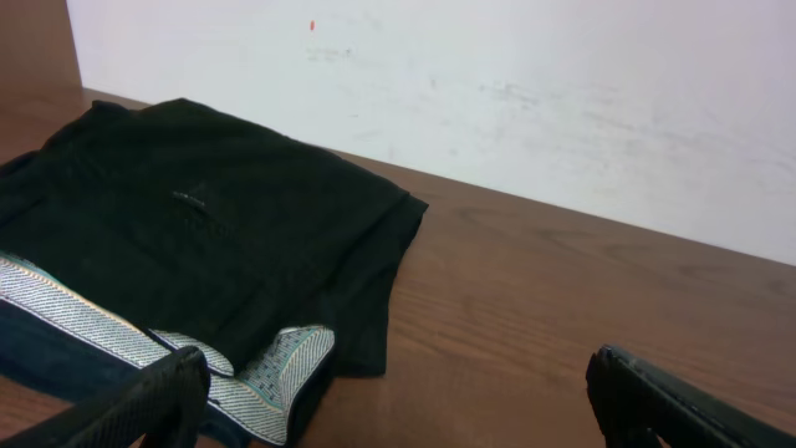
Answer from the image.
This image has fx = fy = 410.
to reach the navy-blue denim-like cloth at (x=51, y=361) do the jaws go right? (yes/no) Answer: no
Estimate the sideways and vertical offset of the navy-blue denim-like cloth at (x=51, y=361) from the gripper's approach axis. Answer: 20.2 cm left, 10.0 cm down
